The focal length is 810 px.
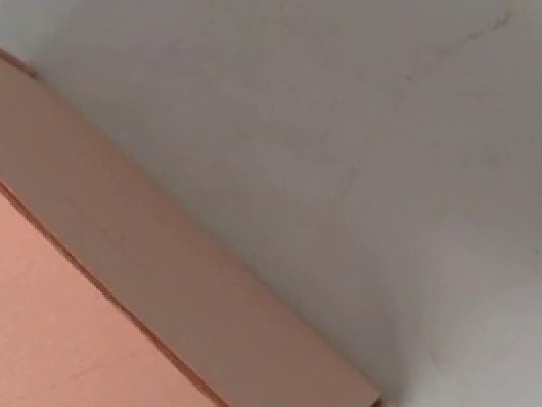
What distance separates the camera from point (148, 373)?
11.4 cm

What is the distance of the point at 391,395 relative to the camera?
218 mm

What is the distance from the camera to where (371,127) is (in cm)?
23.1

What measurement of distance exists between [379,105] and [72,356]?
0.137 meters

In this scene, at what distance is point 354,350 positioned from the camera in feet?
0.729

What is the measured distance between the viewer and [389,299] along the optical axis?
0.730 ft

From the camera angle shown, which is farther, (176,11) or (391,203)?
(176,11)

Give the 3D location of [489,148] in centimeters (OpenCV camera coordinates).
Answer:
(6.2, -1.5, 22.3)

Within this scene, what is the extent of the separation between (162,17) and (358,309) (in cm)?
10.6

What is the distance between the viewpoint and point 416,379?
218 millimetres

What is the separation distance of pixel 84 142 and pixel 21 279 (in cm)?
9.7

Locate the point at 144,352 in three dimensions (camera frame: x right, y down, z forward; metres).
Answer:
(-0.018, 0.021, 0.115)

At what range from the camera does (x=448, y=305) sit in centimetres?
21.9

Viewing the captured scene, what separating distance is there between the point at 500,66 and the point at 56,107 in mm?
125

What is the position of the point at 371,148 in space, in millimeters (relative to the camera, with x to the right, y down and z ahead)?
(29, -16, 230)

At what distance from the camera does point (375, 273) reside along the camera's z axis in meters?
0.224

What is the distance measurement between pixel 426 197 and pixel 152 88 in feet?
0.288

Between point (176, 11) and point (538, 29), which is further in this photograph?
point (176, 11)

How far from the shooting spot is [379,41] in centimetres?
23.4
